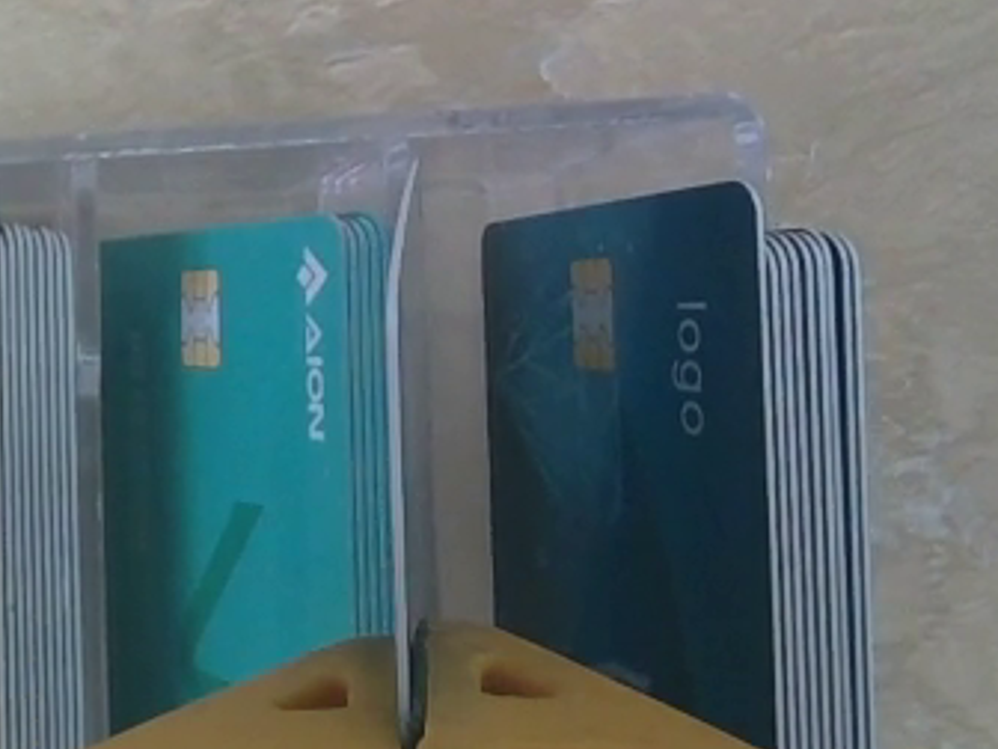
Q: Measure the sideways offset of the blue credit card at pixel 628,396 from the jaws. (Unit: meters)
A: 0.020 m right
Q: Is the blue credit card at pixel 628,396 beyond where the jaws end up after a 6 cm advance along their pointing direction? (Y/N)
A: N
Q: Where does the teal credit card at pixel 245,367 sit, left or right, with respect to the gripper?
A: left
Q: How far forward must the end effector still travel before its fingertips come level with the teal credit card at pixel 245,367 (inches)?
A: approx. 1.4 in
